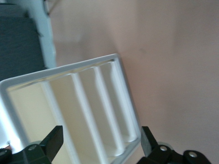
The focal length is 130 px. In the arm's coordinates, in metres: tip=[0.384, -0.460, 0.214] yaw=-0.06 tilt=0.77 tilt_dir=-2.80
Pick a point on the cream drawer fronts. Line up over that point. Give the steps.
Cream drawer fronts: at (85, 109)
Going straight down, the gripper lands at: (167, 83)
Gap right in the picture ≈ -0.122 m
Gap up in the picture ≈ -0.046 m
Picture right, in the arm's axes = (cos(yaw), sin(yaw)) = (cos(-0.06), sin(-0.06)) = (0.998, -0.060)
Picture up, in the arm's axes = (-sin(yaw), cos(yaw)) = (0.060, 0.998)
Move = gap right · picture right + gap up · picture up = -0.122 · (0.998, -0.060) + (-0.046) · (0.060, 0.998) = (-0.125, -0.039) m
Goal = tip + move = (0.384, -0.460) + (-0.125, -0.039) = (0.259, -0.499) m
Length of the move = √((-0.125)² + (-0.039)²) = 0.131 m
Lined up before the move (within 0.02 m)? 0.131 ≥ 0.02, so no
